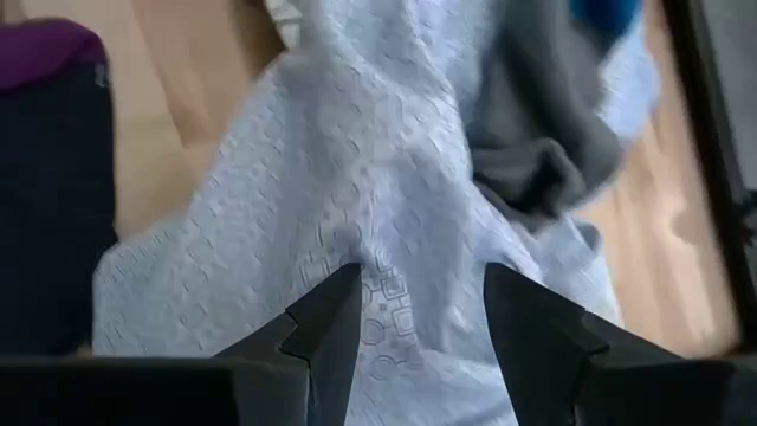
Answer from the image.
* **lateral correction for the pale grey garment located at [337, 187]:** Left
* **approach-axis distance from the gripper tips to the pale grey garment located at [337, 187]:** 10 mm
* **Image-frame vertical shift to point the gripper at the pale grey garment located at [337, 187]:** Up
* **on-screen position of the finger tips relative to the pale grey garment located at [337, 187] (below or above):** Below
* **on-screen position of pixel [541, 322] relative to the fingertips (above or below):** Below
